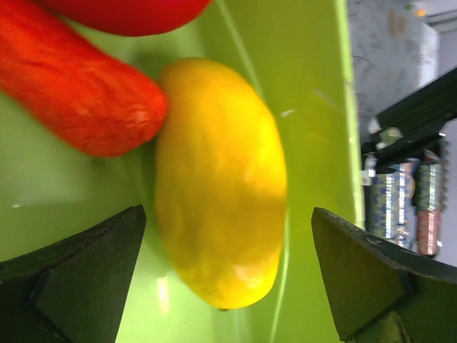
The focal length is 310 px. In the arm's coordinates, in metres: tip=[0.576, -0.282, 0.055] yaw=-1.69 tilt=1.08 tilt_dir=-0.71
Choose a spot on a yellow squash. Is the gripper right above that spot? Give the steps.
Yellow squash: at (221, 179)
Going straight down, the gripper lands at: (225, 213)
Offset right in the picture ≈ -0.020 m
Offset up in the picture ≈ 0.019 m
Picture right, in the arm's axes = (cos(yaw), sin(yaw)) = (cos(-1.69), sin(-1.69)) = (-0.119, -0.993)
Picture up, in the arm's axes = (-sin(yaw), cos(yaw)) = (0.993, -0.119)
Move = offset right × picture right + offset up × picture up = -0.020 × (-0.119, -0.993) + 0.019 × (0.993, -0.119) = (0.021, 0.018) m
New position = tip + move = (0.576, -0.282) + (0.021, 0.018) = (0.597, -0.264) m
Distance to move = √(0.021² + 0.018²) = 0.028 m
Lined up (within 0.02 m)? 0.028 ≥ 0.02, so no
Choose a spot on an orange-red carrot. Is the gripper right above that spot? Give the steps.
Orange-red carrot: at (95, 100)
Going straight down, the gripper lands at: (225, 213)
Offset right in the picture ≈ -0.062 m
Offset up in the picture ≈ 0.046 m
Picture right, in the arm's axes = (cos(yaw), sin(yaw)) = (cos(-1.69), sin(-1.69)) = (-0.119, -0.993)
Picture up, in the arm's axes = (-sin(yaw), cos(yaw)) = (0.993, -0.119)
Move = offset right × picture right + offset up × picture up = -0.062 × (-0.119, -0.993) + 0.046 × (0.993, -0.119) = (0.053, 0.056) m
New position = tip + move = (0.576, -0.282) + (0.053, 0.056) = (0.629, -0.226) m
Distance to move = √(0.053² + 0.056²) = 0.077 m
Lined up (within 0.02 m)? 0.077 ≥ 0.02, so no
